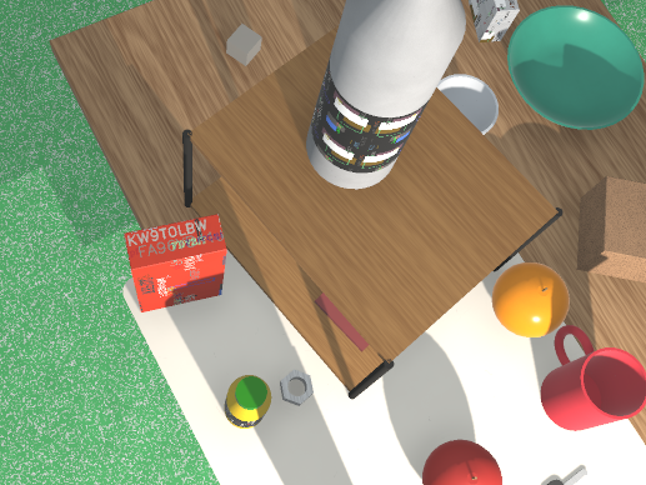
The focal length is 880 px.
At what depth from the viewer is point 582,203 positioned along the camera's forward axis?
1070 millimetres

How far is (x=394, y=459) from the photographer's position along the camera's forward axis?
0.956m

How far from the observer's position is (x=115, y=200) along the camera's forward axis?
1.879 metres

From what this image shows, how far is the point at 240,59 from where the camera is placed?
3.506ft

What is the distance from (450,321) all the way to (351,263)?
24.2 cm

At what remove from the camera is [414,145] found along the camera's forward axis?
857 millimetres

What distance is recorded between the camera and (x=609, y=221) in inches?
39.15

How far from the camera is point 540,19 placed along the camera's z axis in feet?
3.679

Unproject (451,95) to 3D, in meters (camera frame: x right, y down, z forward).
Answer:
(0.151, -0.172, 1.035)

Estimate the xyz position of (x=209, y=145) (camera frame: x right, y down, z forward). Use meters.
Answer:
(-0.108, -0.092, 0.828)

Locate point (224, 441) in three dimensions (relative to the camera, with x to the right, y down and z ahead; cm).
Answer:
(-10.4, 20.9, 93.6)

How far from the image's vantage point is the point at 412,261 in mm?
820

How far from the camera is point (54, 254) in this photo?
1825mm
